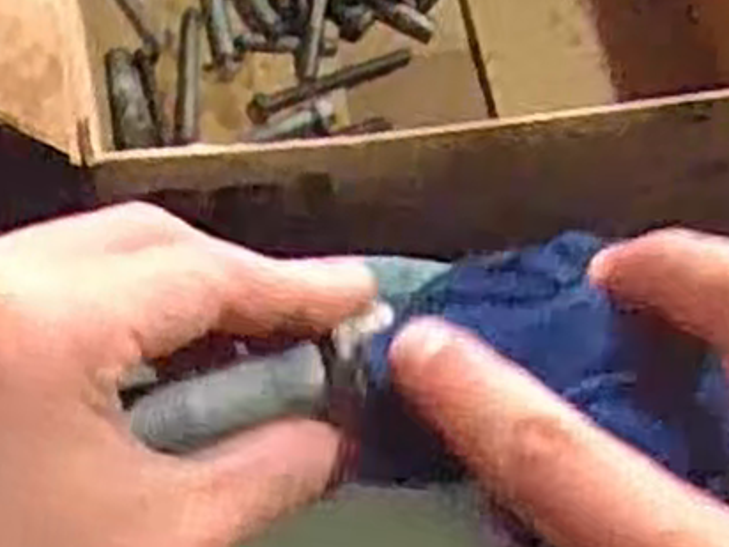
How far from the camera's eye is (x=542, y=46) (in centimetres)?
89.4

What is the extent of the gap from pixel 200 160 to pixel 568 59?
33.2 centimetres

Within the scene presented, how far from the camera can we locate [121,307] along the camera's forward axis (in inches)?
9.57

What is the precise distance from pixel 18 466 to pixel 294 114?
0.63 metres

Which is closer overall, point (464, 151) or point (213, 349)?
point (213, 349)

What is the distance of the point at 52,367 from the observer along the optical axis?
0.24m

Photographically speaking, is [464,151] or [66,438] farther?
[464,151]

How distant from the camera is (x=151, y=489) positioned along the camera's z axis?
25.2cm

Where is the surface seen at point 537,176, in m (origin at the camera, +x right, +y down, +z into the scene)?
(0.084, -0.047, 0.685)

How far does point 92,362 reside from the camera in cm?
24.1

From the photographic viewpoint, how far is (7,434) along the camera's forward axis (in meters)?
0.24

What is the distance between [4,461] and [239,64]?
2.158 feet

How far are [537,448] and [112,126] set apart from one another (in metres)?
0.64

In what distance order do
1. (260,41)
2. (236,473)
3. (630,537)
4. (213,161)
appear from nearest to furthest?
(630,537)
(236,473)
(213,161)
(260,41)

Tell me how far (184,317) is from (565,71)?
2.186ft

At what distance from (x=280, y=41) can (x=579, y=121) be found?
265 millimetres

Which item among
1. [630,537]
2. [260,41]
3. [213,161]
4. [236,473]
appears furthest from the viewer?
[260,41]

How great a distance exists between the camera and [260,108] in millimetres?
862

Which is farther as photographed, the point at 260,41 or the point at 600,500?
the point at 260,41

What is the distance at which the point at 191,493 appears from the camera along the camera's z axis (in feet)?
0.85

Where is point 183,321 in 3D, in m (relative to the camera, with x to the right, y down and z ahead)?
(-0.033, 0.009, 0.255)

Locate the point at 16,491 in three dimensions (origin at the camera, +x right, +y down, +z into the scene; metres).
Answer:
(-0.059, 0.037, 0.238)

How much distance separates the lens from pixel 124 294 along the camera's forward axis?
24.4 cm
